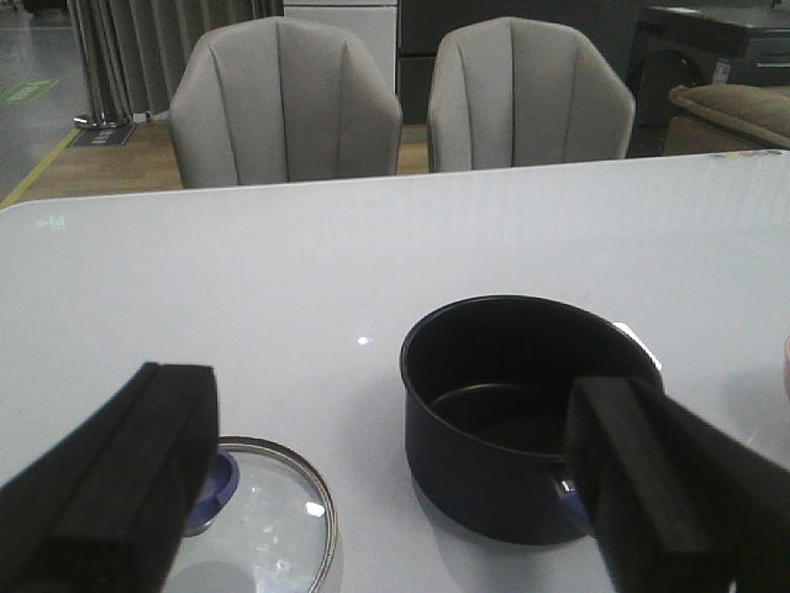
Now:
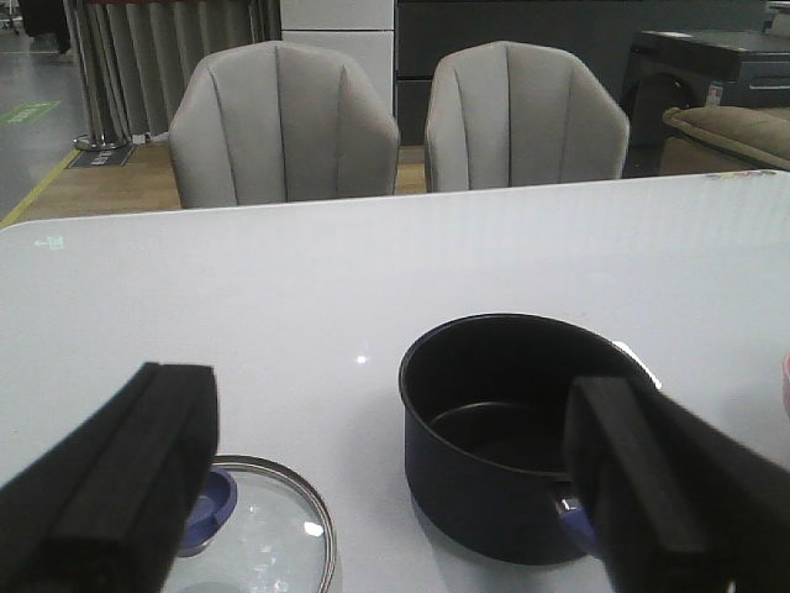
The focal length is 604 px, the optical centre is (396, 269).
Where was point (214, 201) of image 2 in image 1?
[215, 182]
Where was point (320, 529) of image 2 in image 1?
[321, 509]
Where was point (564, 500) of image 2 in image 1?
[564, 482]
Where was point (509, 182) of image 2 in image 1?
[512, 161]
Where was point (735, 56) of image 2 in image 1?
[742, 32]
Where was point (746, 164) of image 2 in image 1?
[751, 144]
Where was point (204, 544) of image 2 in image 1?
[206, 524]
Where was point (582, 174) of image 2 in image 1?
[586, 154]
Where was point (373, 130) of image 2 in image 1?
[375, 109]
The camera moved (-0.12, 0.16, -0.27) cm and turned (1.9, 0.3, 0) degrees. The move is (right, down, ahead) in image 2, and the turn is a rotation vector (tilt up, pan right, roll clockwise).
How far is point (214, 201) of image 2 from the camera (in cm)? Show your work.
Match in image 1: (215, 182)
Lens distortion: small
Corrected for the turn = (215, 182) rotated by (-1.9, -0.3, 0) degrees = (212, 202)
Parallax in x = 212 - 214 = -2 px, too small to triangulate
Estimated depth ~ 129.1 cm
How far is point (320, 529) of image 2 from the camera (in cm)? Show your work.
Match in image 1: (321, 509)
Lens distortion: small
Corrected for the turn = (321, 509) rotated by (-1.9, -0.3, 0) degrees = (317, 533)
Parallax in y = 533 - 529 = 4 px, too small to triangulate
Estimated depth ~ 40.6 cm
